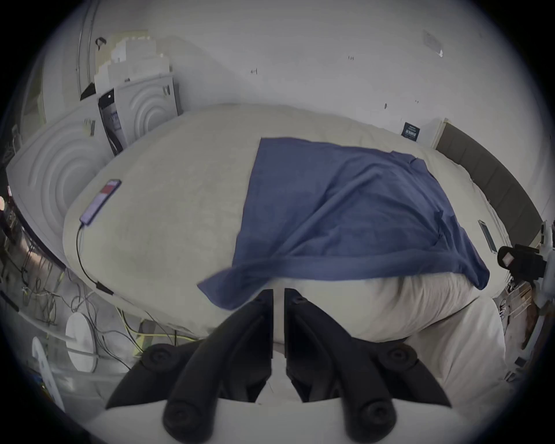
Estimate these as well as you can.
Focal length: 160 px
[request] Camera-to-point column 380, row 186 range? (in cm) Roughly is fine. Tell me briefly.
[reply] Depth: 34 centimetres.
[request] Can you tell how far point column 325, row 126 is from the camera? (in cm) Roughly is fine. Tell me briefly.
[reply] Close to 62 centimetres.
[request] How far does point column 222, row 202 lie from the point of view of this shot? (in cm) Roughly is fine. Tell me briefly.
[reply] 28 centimetres or so.
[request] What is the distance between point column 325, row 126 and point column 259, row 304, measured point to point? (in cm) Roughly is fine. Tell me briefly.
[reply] roughly 75 centimetres
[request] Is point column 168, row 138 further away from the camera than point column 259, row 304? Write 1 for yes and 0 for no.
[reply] 1
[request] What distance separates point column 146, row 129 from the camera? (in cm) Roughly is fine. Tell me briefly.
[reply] Somewhere near 68 centimetres.
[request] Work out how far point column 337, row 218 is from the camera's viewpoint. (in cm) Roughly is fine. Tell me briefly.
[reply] The camera is 26 centimetres from point column 337, row 218.
